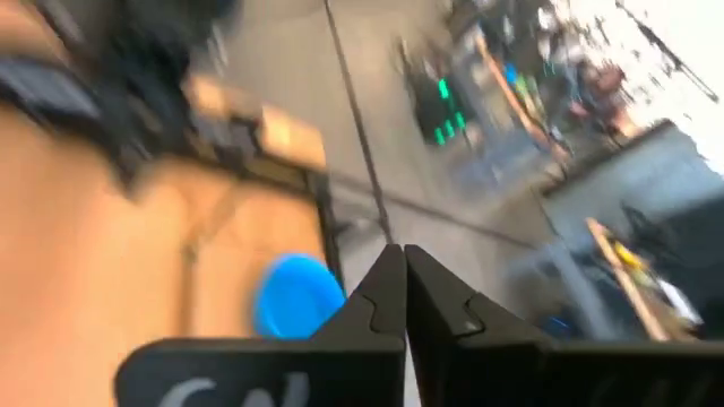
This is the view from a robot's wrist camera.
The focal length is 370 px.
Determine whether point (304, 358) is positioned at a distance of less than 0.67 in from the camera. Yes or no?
No
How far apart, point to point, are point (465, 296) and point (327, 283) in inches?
Approximately 20.3 in
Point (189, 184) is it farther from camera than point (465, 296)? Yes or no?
Yes
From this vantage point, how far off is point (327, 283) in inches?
Approximately 22.4 in
